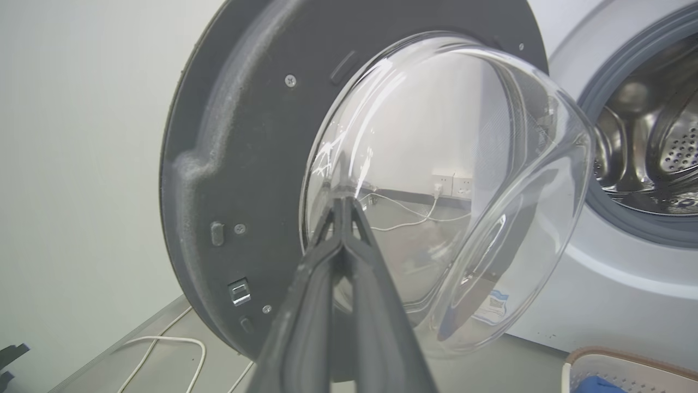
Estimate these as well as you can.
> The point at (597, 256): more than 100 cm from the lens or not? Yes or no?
no
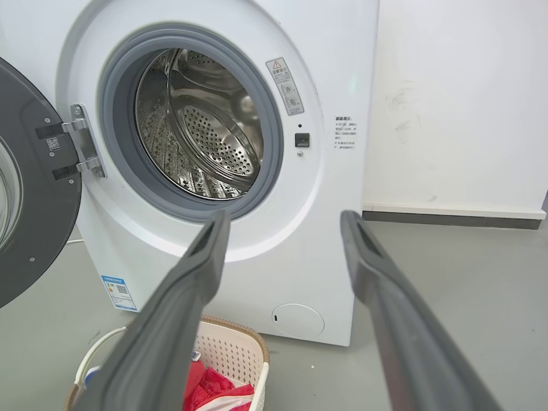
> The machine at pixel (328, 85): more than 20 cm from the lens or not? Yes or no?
yes
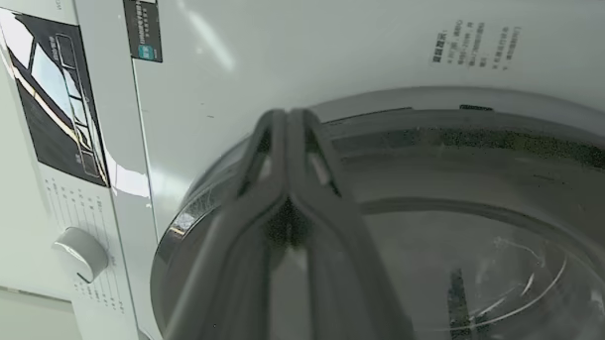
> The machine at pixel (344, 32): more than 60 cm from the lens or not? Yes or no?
no
